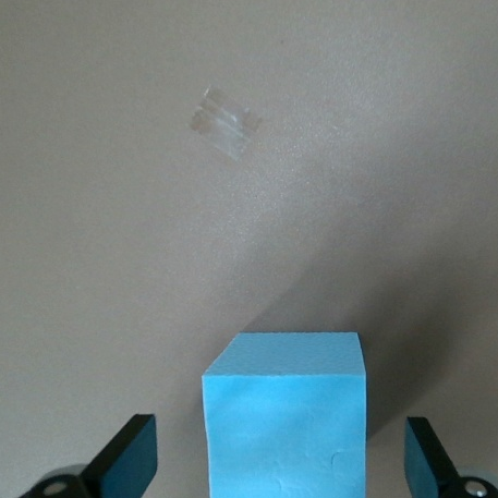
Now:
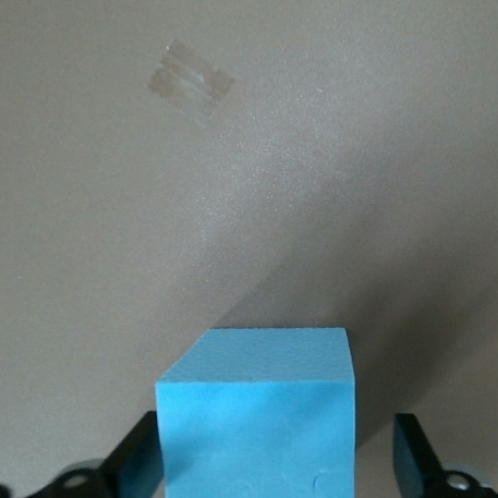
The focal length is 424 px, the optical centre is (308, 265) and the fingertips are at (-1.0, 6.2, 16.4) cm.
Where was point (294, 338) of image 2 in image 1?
[313, 340]
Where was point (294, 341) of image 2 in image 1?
[314, 343]
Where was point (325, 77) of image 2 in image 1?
[340, 117]
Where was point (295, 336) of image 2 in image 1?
[314, 339]
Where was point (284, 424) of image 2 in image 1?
[307, 410]
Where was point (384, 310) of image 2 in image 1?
[391, 316]
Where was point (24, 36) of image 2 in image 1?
[86, 85]
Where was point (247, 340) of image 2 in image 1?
[273, 342]
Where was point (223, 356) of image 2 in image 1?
[255, 355]
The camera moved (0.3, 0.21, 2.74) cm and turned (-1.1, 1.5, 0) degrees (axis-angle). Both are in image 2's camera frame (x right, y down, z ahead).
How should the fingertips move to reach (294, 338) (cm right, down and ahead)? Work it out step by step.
In image 1: (313, 340)
Lens distortion: small
Without the rotation = (313, 340) rotated by (1.1, -1.5, 0) degrees = (302, 332)
Disparity in x = 302 - 294 = 8 px, too small to triangulate
Estimated depth: about 16.7 cm
Right of the camera = (x - centre x) * depth / focal length = (294 - 308) * 16.7 / 424 = -0.6 cm
Down from the camera = (y - centre y) * depth / focal length = (338 - 265) * 16.7 / 424 = 2.9 cm
From the fingertips = (right, down, depth) - fingertips = (-0.6, 2.9, 16.7) - (-1.0, 6.2, 16.4) = (0.4, -3.3, 0.3) cm
Would the fingertips close on that exact spot? no
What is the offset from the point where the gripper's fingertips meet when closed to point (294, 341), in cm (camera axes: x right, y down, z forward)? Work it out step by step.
In image 1: (314, 343)
Lens distortion: small
Without the rotation = (314, 343) rotated by (1.1, -1.5, 0) degrees = (303, 335)
Disparity in x = 303 - 294 = 9 px, too small to triangulate
Estimated depth: about 16.2 cm
Right of the camera = (x - centre x) * depth / focal length = (294 - 308) * 16.2 / 424 = -0.5 cm
Down from the camera = (y - centre y) * depth / focal length = (341 - 265) * 16.2 / 424 = 2.9 cm
From the fingertips = (right, down, depth) - fingertips = (-0.5, 2.9, 16.2) - (-1.0, 6.2, 16.4) = (0.5, -3.3, -0.2) cm
Would the fingertips close on that exact spot? no
